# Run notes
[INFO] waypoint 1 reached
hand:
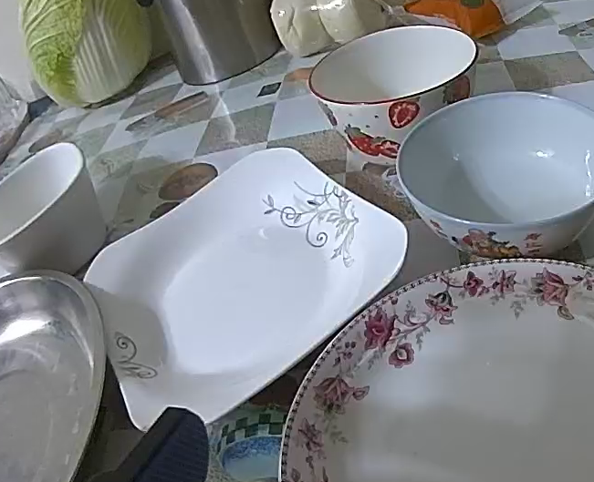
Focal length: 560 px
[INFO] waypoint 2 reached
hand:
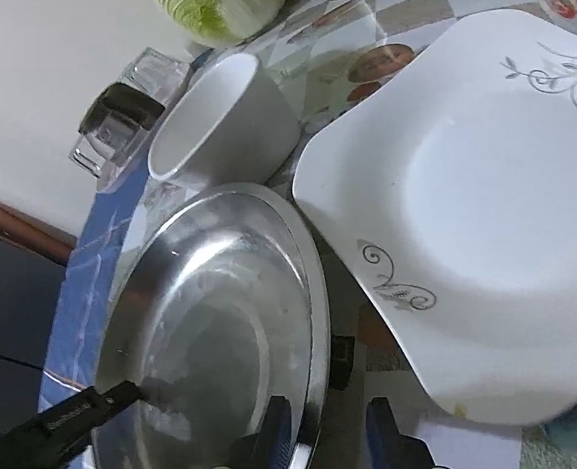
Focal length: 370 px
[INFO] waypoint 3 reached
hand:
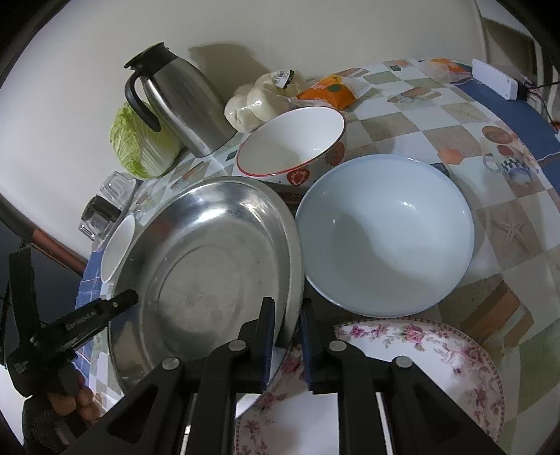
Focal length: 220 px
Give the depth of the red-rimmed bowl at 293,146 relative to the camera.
~25.3 cm
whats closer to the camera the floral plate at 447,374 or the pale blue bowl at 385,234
the floral plate
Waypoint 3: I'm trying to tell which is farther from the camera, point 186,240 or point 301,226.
point 186,240
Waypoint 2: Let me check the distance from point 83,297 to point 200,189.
~31.6 cm
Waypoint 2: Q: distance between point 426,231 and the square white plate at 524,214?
~4.3 cm
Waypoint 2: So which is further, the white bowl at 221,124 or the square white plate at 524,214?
the white bowl
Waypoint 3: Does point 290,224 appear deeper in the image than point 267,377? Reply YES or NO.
YES
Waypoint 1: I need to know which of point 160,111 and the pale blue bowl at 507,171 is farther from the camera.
point 160,111
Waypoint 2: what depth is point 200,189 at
~24.5 cm
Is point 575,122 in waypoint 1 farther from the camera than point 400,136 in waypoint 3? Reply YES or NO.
YES
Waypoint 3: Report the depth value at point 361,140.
~24.0 cm
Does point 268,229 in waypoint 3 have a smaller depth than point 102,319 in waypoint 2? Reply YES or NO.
YES
